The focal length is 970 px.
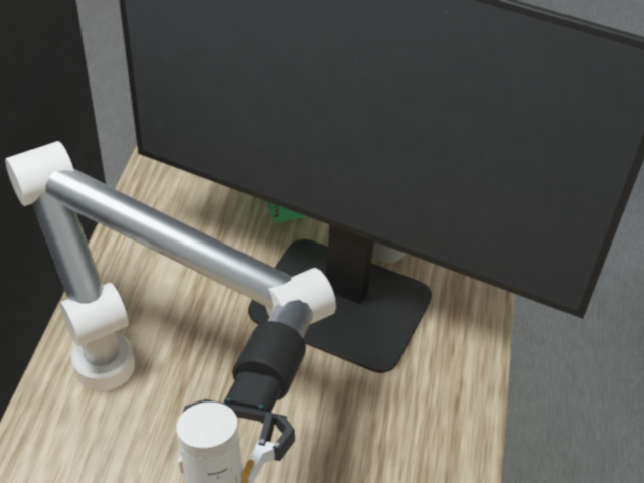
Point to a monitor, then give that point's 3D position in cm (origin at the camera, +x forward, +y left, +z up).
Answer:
[407,140], at (108.7, -9.5, 11.3)

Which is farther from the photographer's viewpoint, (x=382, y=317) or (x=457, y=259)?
(x=382, y=317)

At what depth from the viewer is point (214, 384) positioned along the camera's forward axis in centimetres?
124.5

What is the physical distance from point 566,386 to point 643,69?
60.35 inches

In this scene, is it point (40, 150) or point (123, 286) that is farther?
point (123, 286)

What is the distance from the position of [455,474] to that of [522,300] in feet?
4.532

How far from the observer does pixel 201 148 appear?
4.098ft

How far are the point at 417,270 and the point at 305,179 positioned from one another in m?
0.276

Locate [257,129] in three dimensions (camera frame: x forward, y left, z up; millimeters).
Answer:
(1181, 79, 136)

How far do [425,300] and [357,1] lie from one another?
0.492m

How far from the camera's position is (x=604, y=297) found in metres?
2.519

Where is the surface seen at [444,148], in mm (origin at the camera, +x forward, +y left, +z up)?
(1070, -135, 103)

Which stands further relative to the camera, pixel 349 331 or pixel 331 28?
pixel 349 331

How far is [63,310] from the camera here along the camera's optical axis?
3.806ft

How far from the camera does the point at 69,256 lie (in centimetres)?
113.7

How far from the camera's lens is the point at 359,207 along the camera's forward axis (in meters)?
1.193

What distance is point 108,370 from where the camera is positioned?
121.1cm

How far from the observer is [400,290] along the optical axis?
4.446 ft
